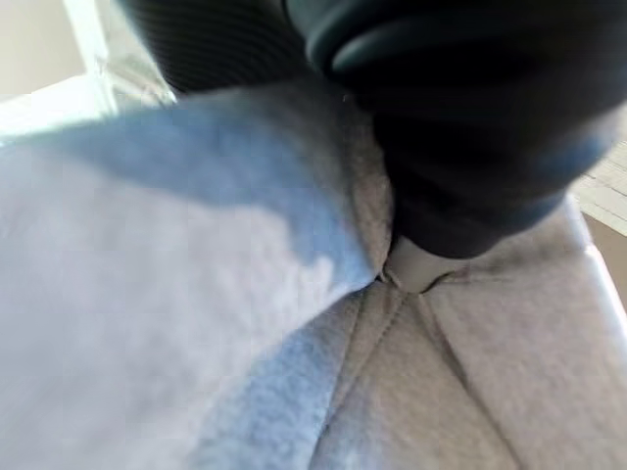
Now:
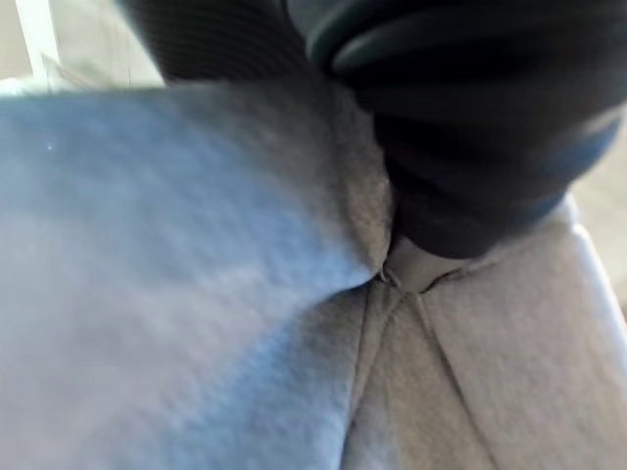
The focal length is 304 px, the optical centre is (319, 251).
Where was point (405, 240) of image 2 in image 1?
on the gripper
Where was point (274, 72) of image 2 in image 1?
on the gripper
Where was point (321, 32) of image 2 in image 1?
on the gripper
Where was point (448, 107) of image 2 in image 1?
on the gripper
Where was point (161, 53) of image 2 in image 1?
on the gripper
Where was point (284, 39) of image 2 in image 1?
on the gripper
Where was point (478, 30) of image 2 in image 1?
on the gripper
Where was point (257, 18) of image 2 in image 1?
on the gripper
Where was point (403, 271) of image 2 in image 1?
on the gripper
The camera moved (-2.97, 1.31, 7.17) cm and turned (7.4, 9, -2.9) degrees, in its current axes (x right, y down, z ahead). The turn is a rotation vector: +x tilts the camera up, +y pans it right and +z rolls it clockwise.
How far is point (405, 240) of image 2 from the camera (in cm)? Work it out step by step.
Match in image 1: it moves with the camera, so can't triangulate
Estimated depth ~ 7.8 cm
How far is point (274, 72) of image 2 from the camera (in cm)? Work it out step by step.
Match in image 1: it moves with the camera, so can't triangulate
Estimated depth ~ 7.0 cm
